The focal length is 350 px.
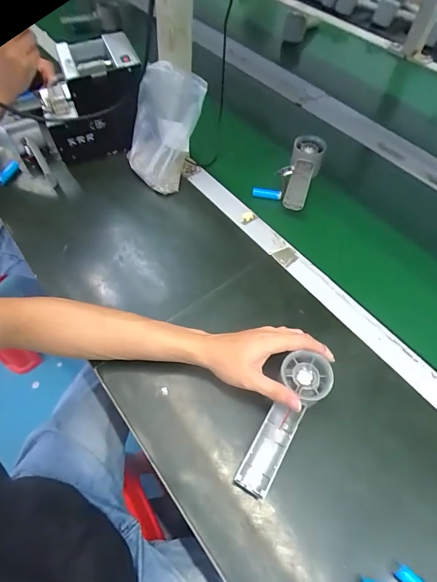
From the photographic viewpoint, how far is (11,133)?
606mm

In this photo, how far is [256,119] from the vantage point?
3.131ft

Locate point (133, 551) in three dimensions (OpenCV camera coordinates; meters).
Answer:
(-0.120, 0.370, 0.493)

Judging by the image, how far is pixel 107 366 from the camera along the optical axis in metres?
0.441

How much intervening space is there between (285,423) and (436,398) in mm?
197

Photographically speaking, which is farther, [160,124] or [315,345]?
[160,124]

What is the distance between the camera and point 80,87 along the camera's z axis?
1.773ft

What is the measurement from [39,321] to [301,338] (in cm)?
30.1

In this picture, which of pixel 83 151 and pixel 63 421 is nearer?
pixel 63 421

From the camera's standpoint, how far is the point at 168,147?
590 mm

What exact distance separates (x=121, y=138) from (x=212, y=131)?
16.6 cm

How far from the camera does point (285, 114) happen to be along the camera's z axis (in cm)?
81.5

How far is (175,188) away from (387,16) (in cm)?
86.1

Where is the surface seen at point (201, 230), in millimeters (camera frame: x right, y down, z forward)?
(-29, -101, 574)

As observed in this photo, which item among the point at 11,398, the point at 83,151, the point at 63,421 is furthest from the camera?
the point at 11,398

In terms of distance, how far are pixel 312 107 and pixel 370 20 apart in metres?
0.505

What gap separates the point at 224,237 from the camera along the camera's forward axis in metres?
0.555

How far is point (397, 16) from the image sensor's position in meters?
0.921

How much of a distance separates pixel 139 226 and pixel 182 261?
101 millimetres

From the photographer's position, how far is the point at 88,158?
63.3cm

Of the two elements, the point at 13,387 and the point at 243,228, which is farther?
the point at 13,387

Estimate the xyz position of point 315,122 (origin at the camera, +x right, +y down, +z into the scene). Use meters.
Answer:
(0.212, -0.370, 0.760)

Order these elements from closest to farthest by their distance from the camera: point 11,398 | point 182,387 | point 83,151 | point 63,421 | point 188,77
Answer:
point 182,387 → point 188,77 → point 63,421 → point 83,151 → point 11,398
